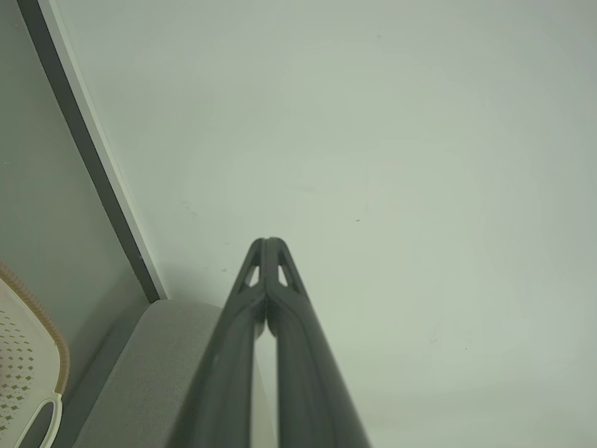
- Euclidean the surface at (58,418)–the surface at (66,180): 0.461 m
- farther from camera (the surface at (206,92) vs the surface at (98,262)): the surface at (98,262)
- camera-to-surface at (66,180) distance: 0.590 m
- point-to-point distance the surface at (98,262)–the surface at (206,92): 0.474 m
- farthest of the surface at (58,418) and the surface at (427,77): the surface at (427,77)
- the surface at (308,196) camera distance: 0.672 m
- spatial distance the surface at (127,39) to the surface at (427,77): 0.528 m
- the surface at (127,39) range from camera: 0.495 m
